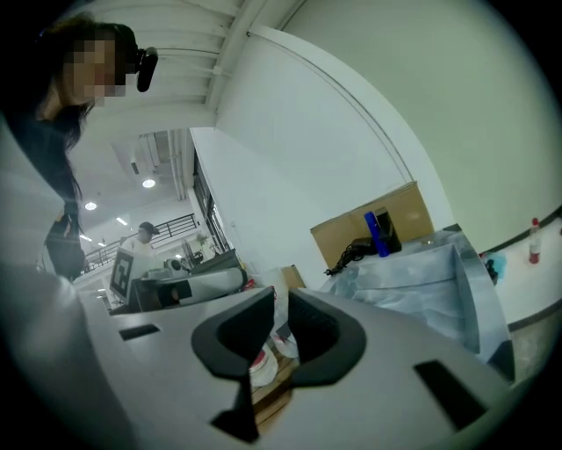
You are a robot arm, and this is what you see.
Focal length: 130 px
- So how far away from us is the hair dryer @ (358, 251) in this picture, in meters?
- Approximately 0.503 m.
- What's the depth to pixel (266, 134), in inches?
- Estimated at 32.9 in.
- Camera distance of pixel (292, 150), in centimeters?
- Somewhere near 73.6 cm.
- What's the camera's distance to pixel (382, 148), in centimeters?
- It's 41.0 cm away.
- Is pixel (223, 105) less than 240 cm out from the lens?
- yep
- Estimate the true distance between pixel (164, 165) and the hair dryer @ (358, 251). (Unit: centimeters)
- Just about 632.1 cm.
